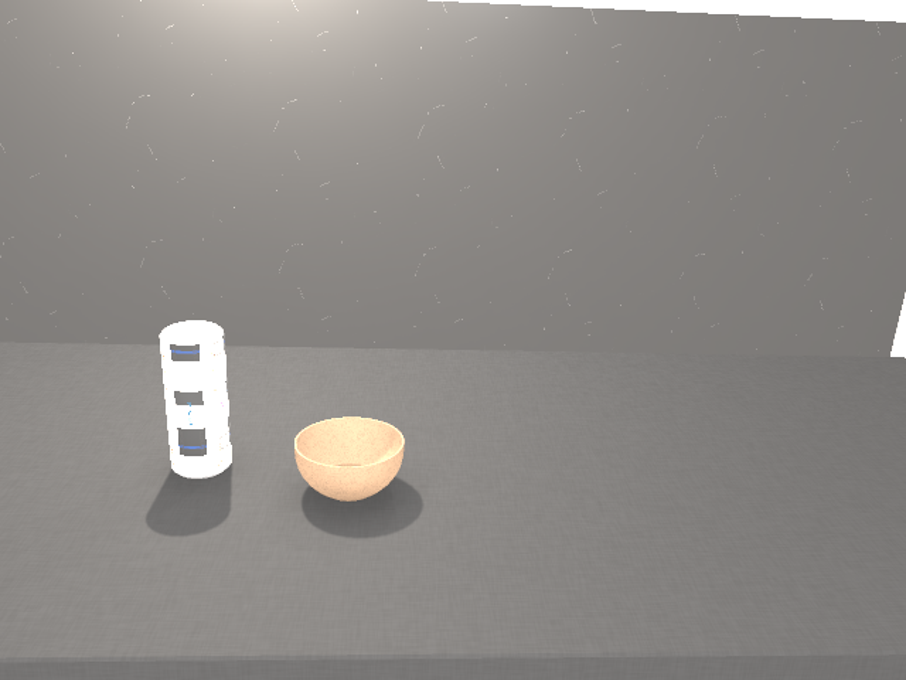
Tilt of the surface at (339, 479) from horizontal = 82 deg
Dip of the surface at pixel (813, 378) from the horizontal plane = 0 deg
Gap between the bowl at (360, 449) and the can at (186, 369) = 7 centimeters
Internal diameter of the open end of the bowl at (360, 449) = 9 centimeters
